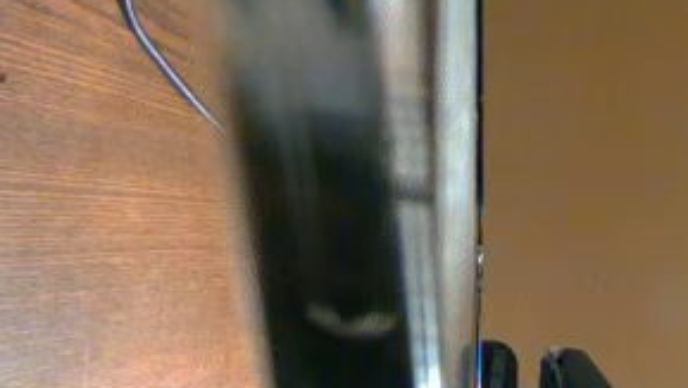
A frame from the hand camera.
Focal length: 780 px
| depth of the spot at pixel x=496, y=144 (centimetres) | 83.9 |
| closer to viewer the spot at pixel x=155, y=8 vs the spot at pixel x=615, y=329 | spot at pixel x=155, y=8 |
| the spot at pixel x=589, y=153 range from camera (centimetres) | 80.7 |
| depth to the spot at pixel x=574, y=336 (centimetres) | 80.4 |
